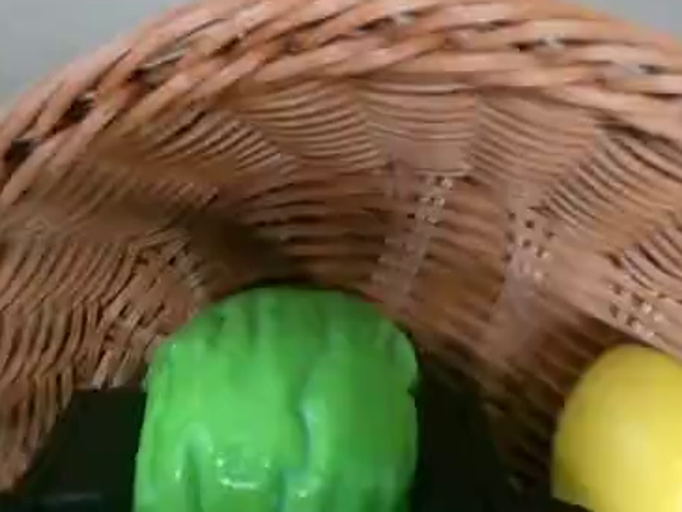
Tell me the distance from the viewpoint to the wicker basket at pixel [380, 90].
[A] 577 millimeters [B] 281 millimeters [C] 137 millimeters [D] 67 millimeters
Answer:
C
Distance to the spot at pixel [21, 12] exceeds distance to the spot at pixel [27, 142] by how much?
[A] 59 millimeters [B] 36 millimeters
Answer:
A
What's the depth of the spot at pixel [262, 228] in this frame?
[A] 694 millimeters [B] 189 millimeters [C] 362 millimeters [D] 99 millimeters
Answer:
B
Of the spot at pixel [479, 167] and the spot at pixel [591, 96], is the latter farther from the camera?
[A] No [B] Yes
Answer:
A
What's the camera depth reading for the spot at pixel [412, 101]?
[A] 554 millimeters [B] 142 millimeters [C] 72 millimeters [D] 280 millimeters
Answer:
B
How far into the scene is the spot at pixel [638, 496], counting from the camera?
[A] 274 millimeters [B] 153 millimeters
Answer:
B
